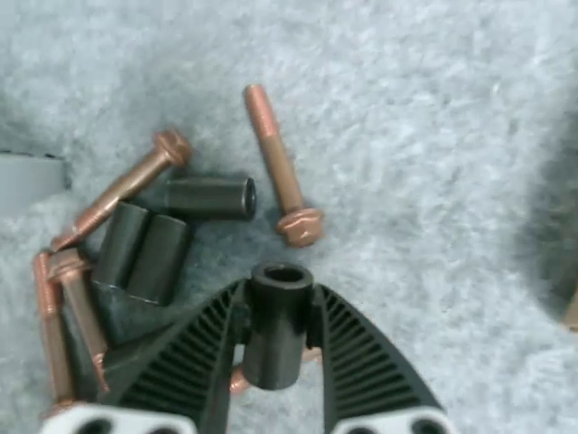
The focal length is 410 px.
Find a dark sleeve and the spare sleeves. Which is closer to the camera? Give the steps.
Dark sleeve: pixel (275, 340), depth ≈ 12.1 cm
Spare sleeves: pixel (158, 259), depth ≈ 16.4 cm
Depths: 12.1 < 16.4
Closer to the camera: dark sleeve
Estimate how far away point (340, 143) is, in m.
0.175
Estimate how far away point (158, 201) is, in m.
0.180
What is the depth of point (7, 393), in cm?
17.0
